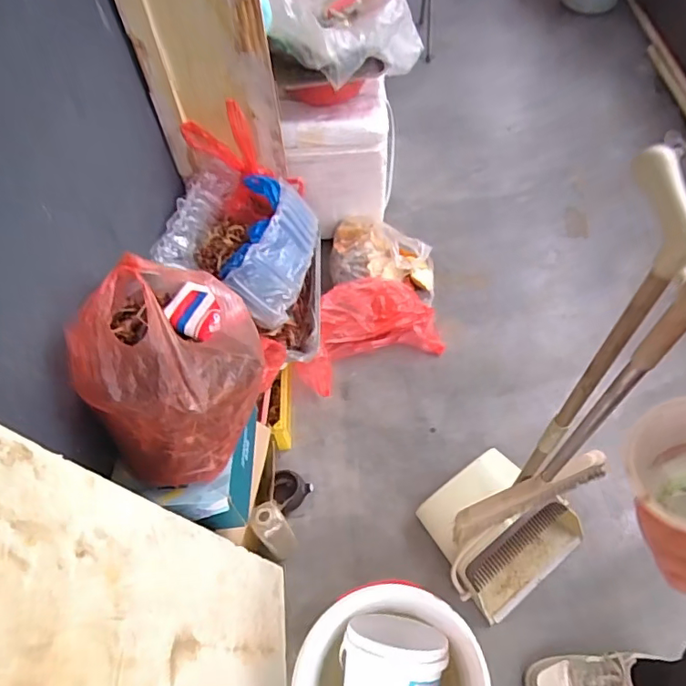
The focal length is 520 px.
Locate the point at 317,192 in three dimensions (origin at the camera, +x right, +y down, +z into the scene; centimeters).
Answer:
(-5.7, -36.2, 131.3)

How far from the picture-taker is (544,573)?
941 millimetres

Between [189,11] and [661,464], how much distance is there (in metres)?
0.900

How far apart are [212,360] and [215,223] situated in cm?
47.9

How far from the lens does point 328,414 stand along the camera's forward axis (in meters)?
1.173

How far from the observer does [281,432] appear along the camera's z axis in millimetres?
1056

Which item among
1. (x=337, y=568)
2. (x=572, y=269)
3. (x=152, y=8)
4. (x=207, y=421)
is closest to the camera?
(x=207, y=421)

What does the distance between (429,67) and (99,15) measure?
1.408 meters

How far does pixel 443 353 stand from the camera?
1249mm

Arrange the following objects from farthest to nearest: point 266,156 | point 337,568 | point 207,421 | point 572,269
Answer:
point 572,269
point 266,156
point 337,568
point 207,421

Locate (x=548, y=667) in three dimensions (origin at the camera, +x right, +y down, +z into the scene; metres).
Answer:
(0.352, 0.554, 0.827)

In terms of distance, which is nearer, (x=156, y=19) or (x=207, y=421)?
(x=207, y=421)

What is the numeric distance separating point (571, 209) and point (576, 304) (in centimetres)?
35.6

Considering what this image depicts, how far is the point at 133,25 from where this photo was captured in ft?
2.801

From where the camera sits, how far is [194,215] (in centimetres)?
108.6

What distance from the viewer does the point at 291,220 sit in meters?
1.057

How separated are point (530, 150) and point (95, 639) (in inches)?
67.03

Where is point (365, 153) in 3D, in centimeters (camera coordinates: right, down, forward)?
(5.7, -43.1, 123.3)

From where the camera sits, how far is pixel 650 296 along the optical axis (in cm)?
42.8

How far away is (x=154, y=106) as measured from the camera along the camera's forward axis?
3.307 ft

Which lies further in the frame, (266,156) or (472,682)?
(266,156)

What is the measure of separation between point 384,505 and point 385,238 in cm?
65.9

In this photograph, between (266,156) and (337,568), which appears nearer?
(337,568)
